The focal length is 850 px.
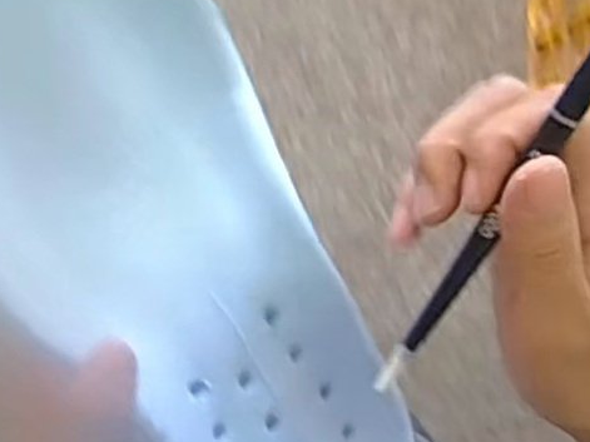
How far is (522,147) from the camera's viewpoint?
24.5cm

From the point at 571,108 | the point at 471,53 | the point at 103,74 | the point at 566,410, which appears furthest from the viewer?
the point at 471,53

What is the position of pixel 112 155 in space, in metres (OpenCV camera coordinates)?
(-0.070, -0.025, 0.325)

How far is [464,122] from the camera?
0.856 ft

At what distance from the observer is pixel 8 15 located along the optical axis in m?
0.289

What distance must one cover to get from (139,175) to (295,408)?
0.412 ft

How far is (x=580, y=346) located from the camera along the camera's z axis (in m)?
0.259

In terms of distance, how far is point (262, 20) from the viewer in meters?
1.331

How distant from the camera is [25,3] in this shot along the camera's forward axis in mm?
292

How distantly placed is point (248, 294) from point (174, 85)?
9.1cm

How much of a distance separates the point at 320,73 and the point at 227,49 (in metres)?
1.023

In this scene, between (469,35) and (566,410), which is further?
(469,35)

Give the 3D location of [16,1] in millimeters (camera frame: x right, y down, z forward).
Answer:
(-95, -75, 290)

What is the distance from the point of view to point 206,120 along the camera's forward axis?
1.111ft

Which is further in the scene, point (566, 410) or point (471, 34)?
point (471, 34)

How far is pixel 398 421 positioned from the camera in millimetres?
397

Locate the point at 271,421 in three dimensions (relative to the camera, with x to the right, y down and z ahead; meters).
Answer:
(-0.010, 0.087, 0.367)

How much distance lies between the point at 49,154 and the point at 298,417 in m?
0.159

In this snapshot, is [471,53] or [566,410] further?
[471,53]

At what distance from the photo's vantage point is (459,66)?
136.7 cm

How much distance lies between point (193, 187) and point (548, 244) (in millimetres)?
152

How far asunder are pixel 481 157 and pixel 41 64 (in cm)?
15.8

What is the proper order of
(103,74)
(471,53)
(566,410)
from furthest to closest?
(471,53) → (103,74) → (566,410)
